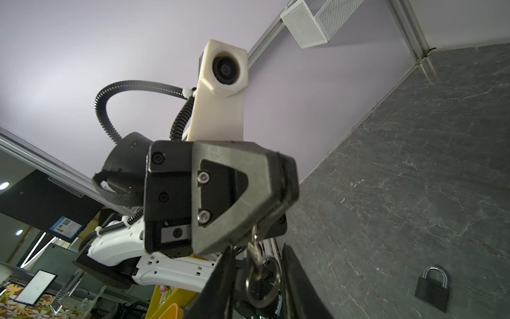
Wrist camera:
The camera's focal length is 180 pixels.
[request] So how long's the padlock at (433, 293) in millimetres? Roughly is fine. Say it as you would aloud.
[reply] Fifty-two millimetres
